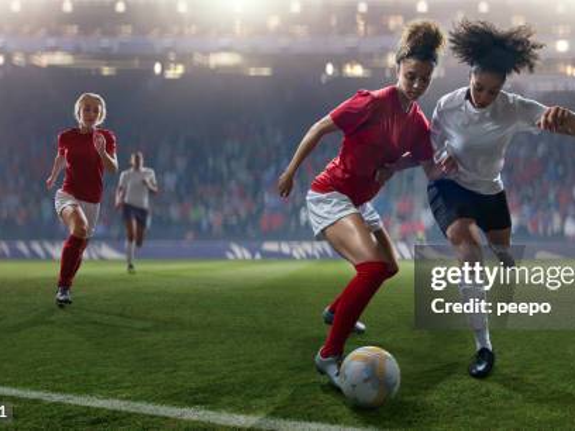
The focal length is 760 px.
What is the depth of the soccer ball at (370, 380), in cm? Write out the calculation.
Edge pixels: (370, 345), (370, 408)
Physical span ≈ 29.2 cm
Apparent span = 408 − 345 = 63 px
Distance from the camera = focal length × physical span / apparent span = 760 × 29.2 / 63 = 352.3 cm
